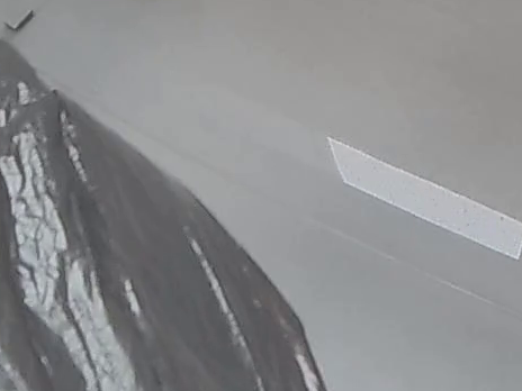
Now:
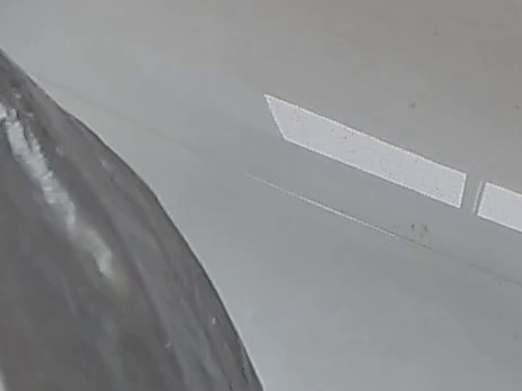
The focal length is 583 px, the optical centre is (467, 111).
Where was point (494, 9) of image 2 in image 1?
out of view
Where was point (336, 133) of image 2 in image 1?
[468, 212]
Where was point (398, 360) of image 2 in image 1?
out of view
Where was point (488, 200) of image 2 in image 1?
out of view
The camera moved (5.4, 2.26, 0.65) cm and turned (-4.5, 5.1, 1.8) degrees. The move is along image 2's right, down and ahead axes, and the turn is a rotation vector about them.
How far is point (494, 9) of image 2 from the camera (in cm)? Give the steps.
In image 1: out of view, so can't triangulate
Estimated depth ≈ 43.2 cm
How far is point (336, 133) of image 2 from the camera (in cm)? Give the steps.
In image 1: (468, 212)
Lens distortion: small
With the camera's turn undone = (468, 212) rotated by (4.5, -5.1, -1.8) degrees = (419, 166)
Parallax in x = 419 - 336 = 83 px
Pixels from centre = 419 - 467 = -48 px
Depth = (focal length × move right - pixels from centre × move ahead) / parallax = (583 × 5.4 - (-48) × 0.65) / 83 = (3148.2 - (-31.2)) / 83 = 3179.4 / 83 = 38.3 cm
